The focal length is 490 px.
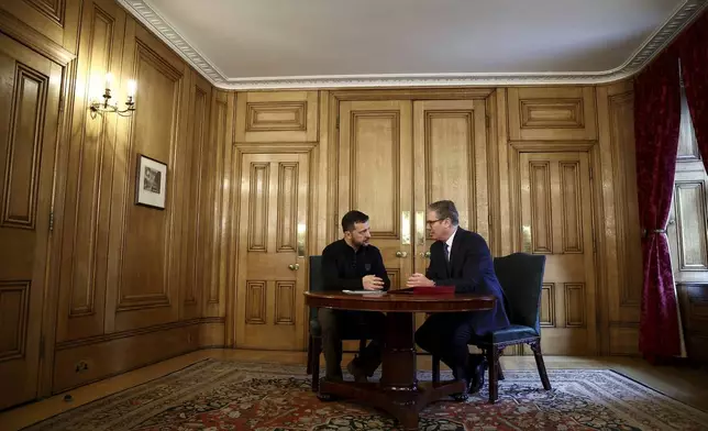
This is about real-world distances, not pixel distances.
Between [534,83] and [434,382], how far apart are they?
3.61m

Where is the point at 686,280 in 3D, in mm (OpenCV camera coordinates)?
(2999, 590, 4434)

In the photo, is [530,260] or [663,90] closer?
[530,260]

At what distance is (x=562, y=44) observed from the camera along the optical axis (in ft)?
14.8

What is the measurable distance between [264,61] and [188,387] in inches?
125

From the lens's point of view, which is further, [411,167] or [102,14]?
[411,167]

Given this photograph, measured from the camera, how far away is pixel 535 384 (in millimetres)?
3408

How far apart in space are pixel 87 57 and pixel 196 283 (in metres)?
2.34

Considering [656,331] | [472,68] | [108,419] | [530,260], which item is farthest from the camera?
[472,68]

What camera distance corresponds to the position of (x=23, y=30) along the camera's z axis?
9.48 ft

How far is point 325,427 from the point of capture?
7.89ft

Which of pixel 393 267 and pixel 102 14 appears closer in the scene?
pixel 102 14

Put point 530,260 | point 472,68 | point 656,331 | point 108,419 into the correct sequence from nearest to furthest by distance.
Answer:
point 108,419 < point 530,260 < point 656,331 < point 472,68

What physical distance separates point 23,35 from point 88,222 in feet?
4.03

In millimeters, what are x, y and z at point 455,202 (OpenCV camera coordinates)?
(1062, -132, 5137)

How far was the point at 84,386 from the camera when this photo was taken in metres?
3.28

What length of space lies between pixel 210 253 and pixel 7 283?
2.43 metres

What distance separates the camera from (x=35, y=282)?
117 inches

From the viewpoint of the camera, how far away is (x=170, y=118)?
449cm

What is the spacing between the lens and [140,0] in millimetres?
3779

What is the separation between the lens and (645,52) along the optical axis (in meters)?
4.57

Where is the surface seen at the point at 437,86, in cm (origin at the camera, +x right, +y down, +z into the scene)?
(89, -139, 528)

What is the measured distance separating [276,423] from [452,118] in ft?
12.4
